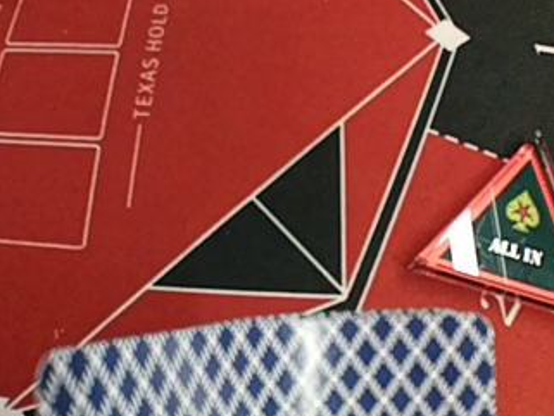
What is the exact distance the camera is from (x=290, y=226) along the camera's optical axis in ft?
0.587

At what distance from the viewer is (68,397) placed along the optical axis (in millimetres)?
56

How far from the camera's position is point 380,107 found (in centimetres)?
19.6

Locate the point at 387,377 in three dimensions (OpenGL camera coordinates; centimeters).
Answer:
(1.2, -1.9, -6.4)

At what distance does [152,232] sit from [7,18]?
0.347ft

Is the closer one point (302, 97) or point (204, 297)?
point (204, 297)

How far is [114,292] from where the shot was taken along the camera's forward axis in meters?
0.168

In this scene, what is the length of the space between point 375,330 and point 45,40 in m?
0.180

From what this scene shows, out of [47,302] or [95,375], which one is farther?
[47,302]

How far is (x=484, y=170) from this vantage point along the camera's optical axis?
7.51 inches

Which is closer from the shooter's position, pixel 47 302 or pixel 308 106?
pixel 47 302

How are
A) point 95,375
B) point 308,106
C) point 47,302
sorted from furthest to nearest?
point 308,106
point 47,302
point 95,375

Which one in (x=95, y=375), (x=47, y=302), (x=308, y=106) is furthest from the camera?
(x=308, y=106)

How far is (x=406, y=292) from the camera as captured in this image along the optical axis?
6.85 inches

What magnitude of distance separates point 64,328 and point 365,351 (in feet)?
0.409

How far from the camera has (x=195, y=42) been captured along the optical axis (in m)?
0.200

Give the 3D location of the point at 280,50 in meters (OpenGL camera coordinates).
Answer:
(0.001, 0.056, -0.201)

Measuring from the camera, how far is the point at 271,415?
0.200 feet

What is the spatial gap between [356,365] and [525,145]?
0.153 metres

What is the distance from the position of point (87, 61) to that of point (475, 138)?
0.460 ft

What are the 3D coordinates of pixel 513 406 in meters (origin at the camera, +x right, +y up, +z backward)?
(0.072, -0.063, -0.163)

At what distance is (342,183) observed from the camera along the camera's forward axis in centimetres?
18.5
